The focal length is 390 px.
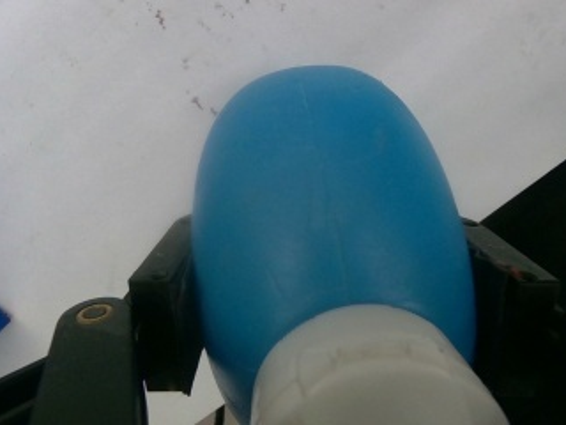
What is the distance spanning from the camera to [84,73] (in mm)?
200

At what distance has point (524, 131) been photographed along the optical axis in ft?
0.772

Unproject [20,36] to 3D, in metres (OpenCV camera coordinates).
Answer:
(-0.131, -0.088, 0.192)

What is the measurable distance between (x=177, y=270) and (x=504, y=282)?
69mm

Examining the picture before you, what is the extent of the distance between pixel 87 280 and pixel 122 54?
0.439ft

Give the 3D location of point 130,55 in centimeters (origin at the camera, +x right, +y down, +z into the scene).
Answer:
(-7.9, -8.1, 19.9)

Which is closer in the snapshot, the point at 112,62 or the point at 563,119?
the point at 112,62

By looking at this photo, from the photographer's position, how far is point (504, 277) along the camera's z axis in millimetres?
79

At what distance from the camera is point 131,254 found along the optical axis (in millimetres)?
232

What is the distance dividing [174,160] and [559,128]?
0.237m

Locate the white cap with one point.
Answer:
(372, 372)

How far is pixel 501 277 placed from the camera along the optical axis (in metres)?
0.080

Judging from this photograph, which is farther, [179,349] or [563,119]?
[563,119]

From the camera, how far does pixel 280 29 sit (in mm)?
203

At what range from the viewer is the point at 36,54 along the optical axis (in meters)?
0.195

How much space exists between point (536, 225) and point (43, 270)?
397 mm

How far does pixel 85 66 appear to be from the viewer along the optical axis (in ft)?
0.652

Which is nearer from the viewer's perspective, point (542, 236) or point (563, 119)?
point (563, 119)
